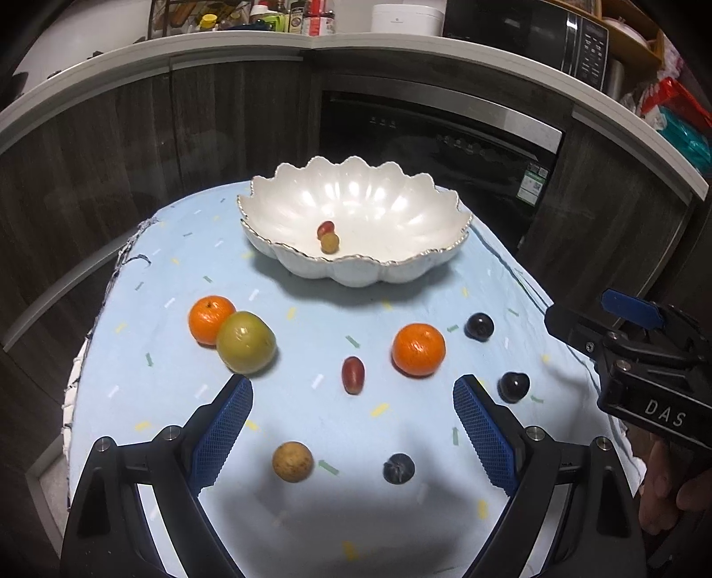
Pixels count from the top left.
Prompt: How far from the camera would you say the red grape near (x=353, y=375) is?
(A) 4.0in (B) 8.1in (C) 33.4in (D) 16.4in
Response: B

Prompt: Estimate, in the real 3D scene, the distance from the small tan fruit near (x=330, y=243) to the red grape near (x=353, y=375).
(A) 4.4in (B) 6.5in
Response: B

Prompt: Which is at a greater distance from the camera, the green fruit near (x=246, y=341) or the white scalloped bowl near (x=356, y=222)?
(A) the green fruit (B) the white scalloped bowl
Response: B

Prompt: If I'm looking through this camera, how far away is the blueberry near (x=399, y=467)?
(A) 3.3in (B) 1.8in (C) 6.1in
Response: C

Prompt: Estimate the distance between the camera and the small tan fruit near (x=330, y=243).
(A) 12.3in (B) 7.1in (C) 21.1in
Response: A

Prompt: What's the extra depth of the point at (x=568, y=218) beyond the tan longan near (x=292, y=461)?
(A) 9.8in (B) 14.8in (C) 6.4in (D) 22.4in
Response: A

